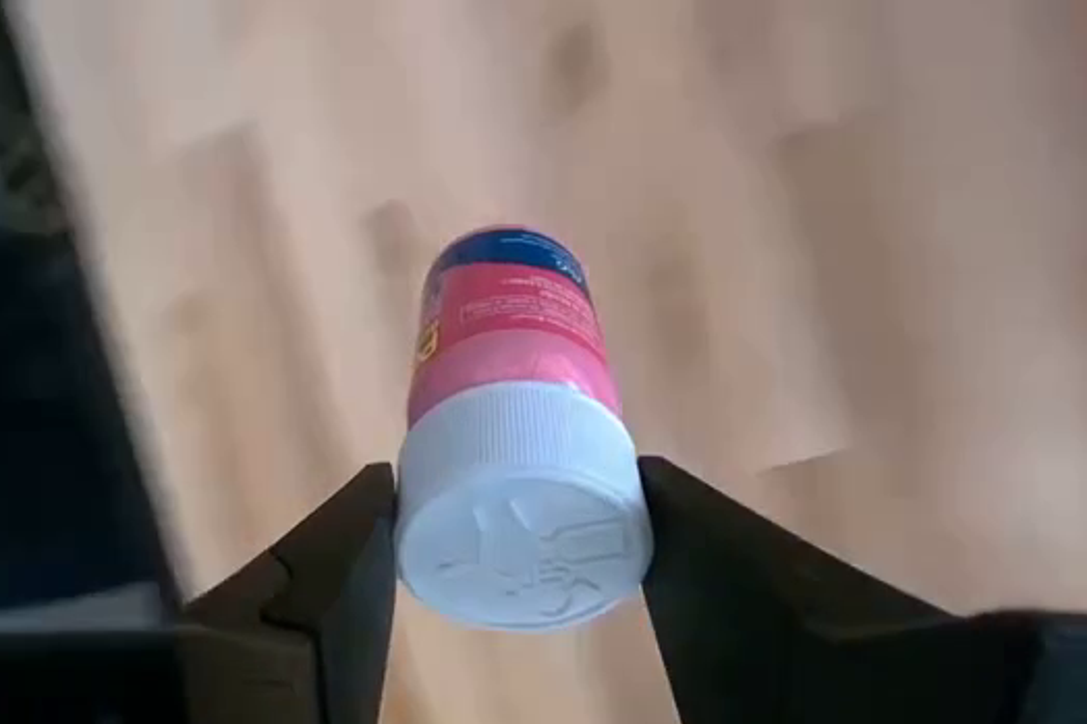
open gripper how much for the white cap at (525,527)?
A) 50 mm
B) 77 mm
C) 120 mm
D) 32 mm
D
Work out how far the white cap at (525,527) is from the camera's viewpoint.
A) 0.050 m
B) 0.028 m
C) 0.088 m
C
